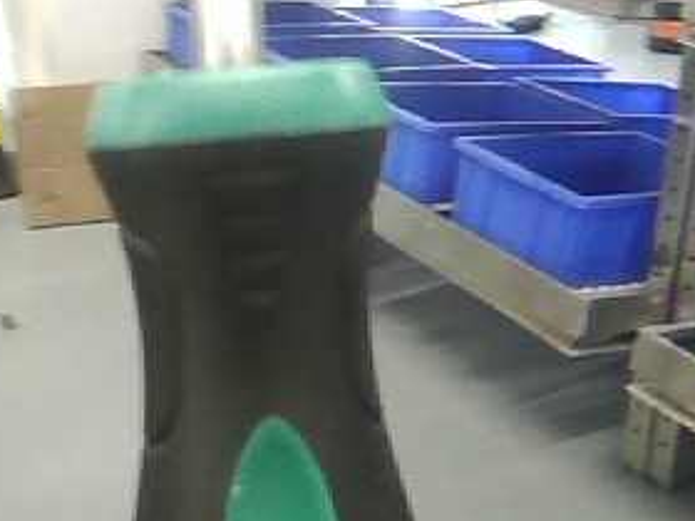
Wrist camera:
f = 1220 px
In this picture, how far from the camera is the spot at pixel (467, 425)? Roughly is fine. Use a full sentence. Relative to the camera, the spot at pixel (467, 425) sits at a depth of 2.3 m.
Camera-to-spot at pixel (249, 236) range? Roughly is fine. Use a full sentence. The picture puts the spot at pixel (249, 236) at a depth of 0.1 m.
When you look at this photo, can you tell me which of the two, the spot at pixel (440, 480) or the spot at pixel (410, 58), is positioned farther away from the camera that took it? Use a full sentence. Between the spot at pixel (440, 480) and the spot at pixel (410, 58), the greater distance from the camera belongs to the spot at pixel (410, 58).
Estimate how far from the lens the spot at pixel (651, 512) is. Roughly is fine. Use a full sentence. The range from the camera to the spot at pixel (651, 512) is 2.0 m.
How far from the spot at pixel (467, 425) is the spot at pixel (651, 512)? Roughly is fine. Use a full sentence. The distance of the spot at pixel (651, 512) from the spot at pixel (467, 425) is about 0.4 m.
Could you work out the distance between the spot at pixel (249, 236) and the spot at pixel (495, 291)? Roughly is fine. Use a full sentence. The real-world distance between the spot at pixel (249, 236) and the spot at pixel (495, 291) is approximately 2.0 m.
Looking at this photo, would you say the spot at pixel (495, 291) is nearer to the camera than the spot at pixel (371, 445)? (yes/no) no
